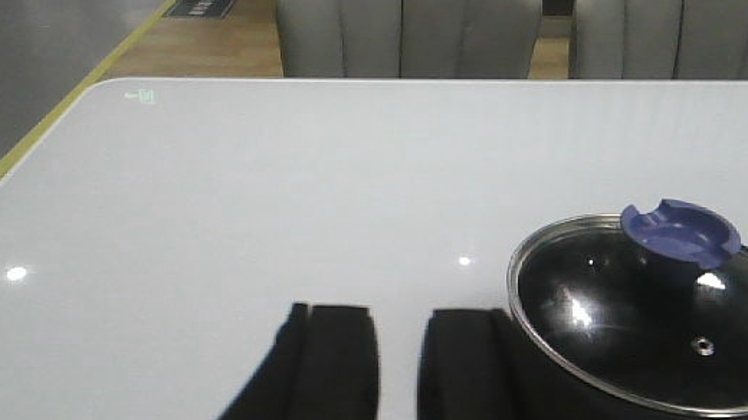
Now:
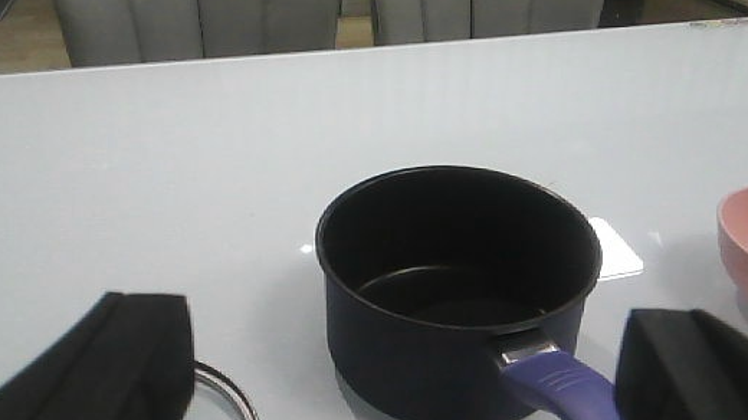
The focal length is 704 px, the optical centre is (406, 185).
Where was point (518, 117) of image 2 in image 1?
[729, 171]
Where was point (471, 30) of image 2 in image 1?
[675, 65]
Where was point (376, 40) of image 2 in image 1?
[572, 67]
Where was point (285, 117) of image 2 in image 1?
[478, 144]
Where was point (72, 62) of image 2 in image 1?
[285, 68]
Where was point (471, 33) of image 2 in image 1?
[674, 69]
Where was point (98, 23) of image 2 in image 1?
[311, 34]
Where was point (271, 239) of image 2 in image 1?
[456, 269]
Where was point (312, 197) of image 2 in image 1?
[500, 232]
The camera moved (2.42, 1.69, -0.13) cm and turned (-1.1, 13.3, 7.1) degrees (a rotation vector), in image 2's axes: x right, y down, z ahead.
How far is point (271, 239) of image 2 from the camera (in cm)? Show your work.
Same point in image 1: (456, 269)
Lens distortion: small
Corrected for the turn = (456, 269) rotated by (1.1, -13.3, -7.1) degrees = (301, 259)
Disparity in x = 301 - 271 = 30 px
Pixels from centre = 301 - 406 = -105 px
Depth = (focal length · move right - pixels from centre · move ahead) / disparity = (704 · 2.42 - (-105) · (-0.13)) / 30 = (1703.68 - 13.65) / 30 = 1690.03 / 30 = 56.3 cm
